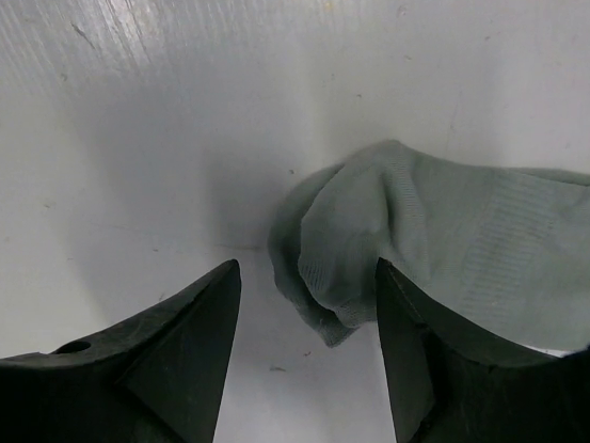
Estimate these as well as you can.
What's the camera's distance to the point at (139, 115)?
Maybe 13.9 centimetres.

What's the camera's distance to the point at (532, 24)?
Maybe 13.5 centimetres.

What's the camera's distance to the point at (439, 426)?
Maybe 6.8 centimetres.

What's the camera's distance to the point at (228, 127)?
Maybe 14.2 centimetres.

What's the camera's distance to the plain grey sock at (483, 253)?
Maybe 16.2 centimetres.

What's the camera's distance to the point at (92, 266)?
Maybe 15.8 centimetres.

